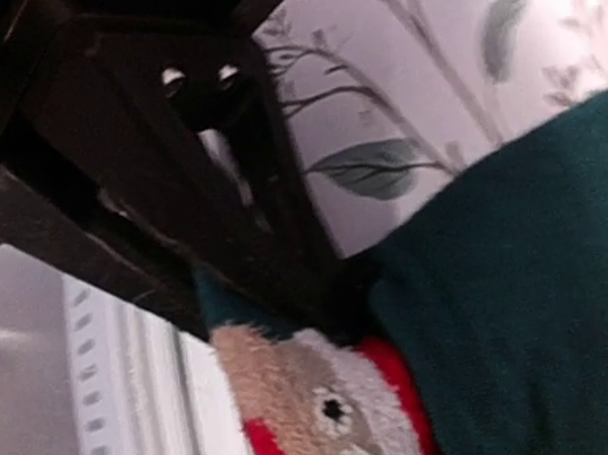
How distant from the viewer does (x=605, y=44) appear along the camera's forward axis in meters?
0.09

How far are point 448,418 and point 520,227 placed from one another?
3.8 centimetres

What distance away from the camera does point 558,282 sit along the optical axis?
87mm

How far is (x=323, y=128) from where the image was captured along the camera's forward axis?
0.457 ft

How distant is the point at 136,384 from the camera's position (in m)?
0.18

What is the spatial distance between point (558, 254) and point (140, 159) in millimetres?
74

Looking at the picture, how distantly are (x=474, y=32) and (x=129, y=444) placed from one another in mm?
174

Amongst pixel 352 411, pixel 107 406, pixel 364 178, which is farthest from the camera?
pixel 107 406

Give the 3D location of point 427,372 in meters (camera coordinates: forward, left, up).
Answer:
(0.091, -0.022, -0.026)

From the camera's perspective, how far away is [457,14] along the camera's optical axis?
0.382 ft

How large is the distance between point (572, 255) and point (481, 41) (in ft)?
0.17

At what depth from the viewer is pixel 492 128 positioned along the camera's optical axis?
0.348 ft

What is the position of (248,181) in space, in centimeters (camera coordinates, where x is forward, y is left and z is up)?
(12.4, 1.3, 1.1)

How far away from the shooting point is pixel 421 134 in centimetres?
11.8

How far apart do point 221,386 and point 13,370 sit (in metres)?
0.20

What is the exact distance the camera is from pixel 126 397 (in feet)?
0.60

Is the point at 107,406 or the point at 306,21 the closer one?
the point at 306,21

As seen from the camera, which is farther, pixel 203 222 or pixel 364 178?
pixel 364 178

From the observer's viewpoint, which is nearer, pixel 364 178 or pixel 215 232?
pixel 215 232

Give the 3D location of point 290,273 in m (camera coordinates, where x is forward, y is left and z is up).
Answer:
(0.098, 0.002, -0.008)

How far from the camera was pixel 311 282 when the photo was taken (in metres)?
0.10

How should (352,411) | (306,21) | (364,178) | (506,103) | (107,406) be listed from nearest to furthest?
(352,411) < (506,103) < (364,178) < (306,21) < (107,406)

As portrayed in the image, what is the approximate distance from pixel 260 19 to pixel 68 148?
0.06 meters
